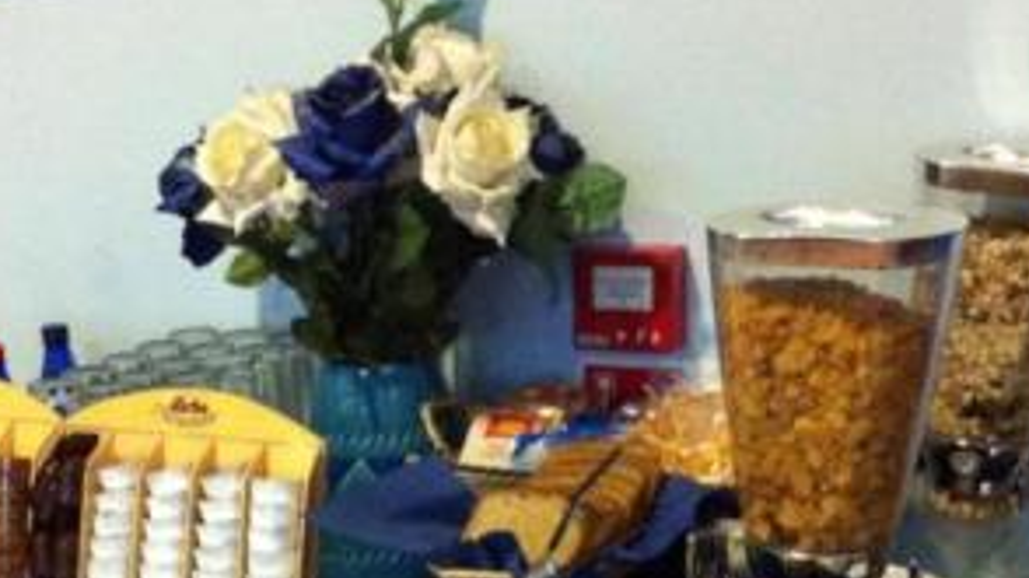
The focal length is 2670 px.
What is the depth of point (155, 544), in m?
1.99
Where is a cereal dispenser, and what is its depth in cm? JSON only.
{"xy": [827, 380], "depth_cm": 181.2}
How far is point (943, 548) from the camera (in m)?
1.99
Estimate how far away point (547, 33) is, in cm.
214.0
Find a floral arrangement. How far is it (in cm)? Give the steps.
Pixel: (386, 176)
Edges: (197, 264), (544, 106)
Size in the image = sqrt((544 - 197)^2 + (264 - 106)^2) = 381 px
Real size: about 29.1 cm
Distance from the camera = focal length * real size / size in the image = 2670 * 29.1 / 381 = 203.9 cm
